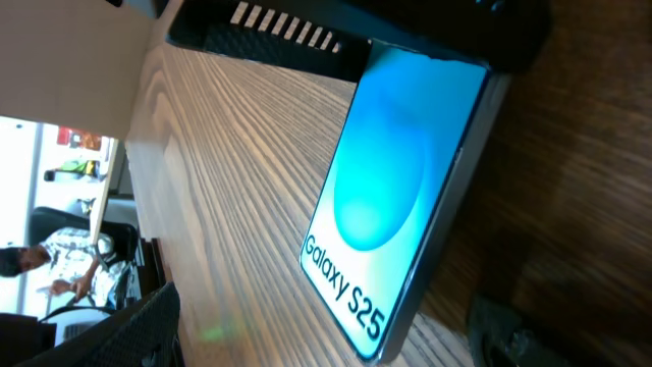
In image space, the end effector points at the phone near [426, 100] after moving up.
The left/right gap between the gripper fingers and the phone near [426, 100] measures 1.2in right.
